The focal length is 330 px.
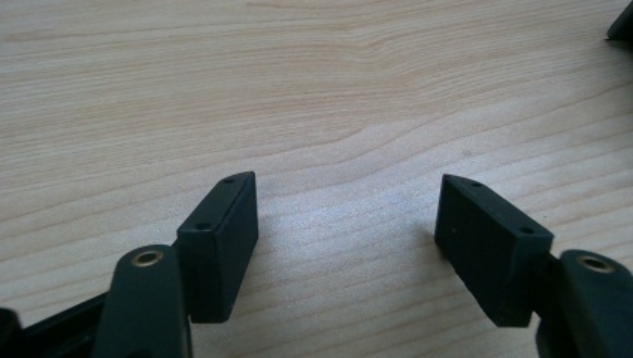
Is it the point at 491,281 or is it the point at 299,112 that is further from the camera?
the point at 299,112

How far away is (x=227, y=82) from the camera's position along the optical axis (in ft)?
0.471

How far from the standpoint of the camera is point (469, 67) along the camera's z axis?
150 millimetres

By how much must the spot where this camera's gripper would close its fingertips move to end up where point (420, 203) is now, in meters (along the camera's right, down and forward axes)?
(0.027, 0.001, 0.002)

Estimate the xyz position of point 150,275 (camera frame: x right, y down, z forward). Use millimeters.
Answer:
(-31, 18, 59)

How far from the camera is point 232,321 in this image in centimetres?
9.5

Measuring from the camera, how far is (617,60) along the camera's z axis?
0.505 ft

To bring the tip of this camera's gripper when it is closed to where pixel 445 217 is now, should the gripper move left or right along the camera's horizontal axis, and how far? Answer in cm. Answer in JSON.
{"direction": "right", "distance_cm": 2.6}

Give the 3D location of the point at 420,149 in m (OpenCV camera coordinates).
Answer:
(0.041, -0.012, 0.127)

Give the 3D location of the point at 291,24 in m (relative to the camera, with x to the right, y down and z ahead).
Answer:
(-0.013, -0.079, 0.164)

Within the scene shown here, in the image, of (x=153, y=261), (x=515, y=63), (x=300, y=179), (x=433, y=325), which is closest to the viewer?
(x=153, y=261)

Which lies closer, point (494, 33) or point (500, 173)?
point (500, 173)

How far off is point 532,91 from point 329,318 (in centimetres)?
13.1

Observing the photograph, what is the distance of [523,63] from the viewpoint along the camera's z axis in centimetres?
15.3

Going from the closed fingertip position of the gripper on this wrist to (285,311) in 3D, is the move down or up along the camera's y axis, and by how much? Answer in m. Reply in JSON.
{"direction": "down", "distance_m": 0.032}

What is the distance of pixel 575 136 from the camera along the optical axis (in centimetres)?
13.2

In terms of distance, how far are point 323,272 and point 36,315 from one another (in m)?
0.086

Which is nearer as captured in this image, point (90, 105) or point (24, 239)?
point (24, 239)

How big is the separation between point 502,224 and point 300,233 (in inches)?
2.42

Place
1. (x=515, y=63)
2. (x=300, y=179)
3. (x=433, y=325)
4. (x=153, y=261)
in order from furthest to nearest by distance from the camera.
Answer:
(x=515, y=63) > (x=300, y=179) > (x=433, y=325) > (x=153, y=261)

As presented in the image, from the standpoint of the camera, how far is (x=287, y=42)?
0.516 ft

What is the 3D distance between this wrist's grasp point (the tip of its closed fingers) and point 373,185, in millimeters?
14

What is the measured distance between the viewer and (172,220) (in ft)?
0.365

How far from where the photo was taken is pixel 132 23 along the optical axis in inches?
6.46

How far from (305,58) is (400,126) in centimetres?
5.6

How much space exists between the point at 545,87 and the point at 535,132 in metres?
0.028

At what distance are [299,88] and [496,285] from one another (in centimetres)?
10.7
